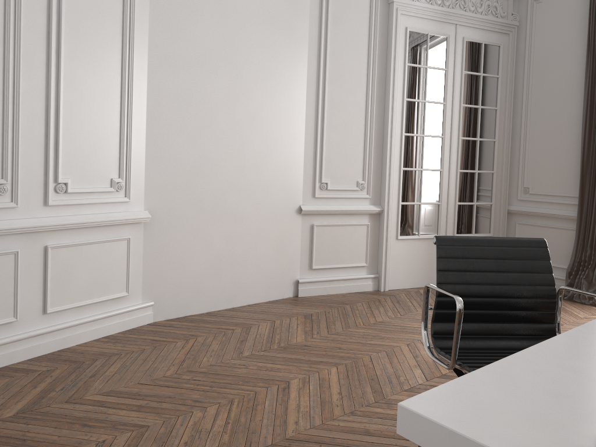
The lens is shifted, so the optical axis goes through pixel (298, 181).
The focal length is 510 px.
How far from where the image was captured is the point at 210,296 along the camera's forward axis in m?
4.03

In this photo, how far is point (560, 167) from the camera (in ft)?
17.0

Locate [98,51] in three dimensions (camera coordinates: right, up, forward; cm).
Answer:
(-127, 83, 328)

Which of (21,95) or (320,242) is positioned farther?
(320,242)

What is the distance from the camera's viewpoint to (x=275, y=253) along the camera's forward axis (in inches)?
174

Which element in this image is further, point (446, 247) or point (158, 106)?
point (158, 106)

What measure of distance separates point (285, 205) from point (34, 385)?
7.75 ft

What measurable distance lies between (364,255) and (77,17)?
123 inches

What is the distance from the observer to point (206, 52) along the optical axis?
3.89 metres

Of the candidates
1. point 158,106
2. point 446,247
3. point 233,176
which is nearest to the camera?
point 446,247

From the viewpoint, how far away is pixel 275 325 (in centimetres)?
377

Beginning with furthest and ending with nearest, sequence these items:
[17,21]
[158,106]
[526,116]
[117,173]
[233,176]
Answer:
[526,116]
[233,176]
[158,106]
[117,173]
[17,21]

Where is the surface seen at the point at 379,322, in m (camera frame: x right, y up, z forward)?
(0.62, -1.07, 3.92)

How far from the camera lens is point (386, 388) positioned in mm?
2770

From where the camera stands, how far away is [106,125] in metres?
3.35

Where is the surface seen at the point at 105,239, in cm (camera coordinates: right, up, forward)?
(-126, -38, 337)

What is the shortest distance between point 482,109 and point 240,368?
3.74m

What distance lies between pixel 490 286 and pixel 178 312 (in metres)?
2.52

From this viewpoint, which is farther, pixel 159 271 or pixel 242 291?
pixel 242 291

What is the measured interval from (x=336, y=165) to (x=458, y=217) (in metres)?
1.50

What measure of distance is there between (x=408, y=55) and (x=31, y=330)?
385 cm

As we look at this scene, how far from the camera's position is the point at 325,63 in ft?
15.1

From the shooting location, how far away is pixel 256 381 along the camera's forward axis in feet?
9.17
